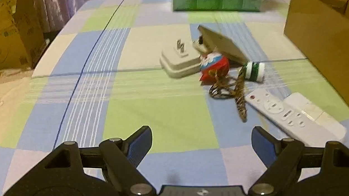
<question>What does the tipped green-and-white bottle at pixel [253, 71] measure across? Round it.</question>
<answer>It measures about 3 cm.</answer>
<question>Pick the nearer of the tipped green-and-white bottle at pixel [253, 71] and the checked bedsheet at pixel [163, 125].</question>
<answer>The checked bedsheet.</answer>
<question>Which one is more in the foreground, the white plug adapter at pixel [180, 62] or the checked cloth at pixel [157, 108]?</question>
<answer>It looks like the checked cloth is nearer.</answer>
<question>I'd like the distance from the camera to the red egg-shaped toy at pixel [216, 65]. Round it.</question>
<answer>Approximately 31 cm.</answer>
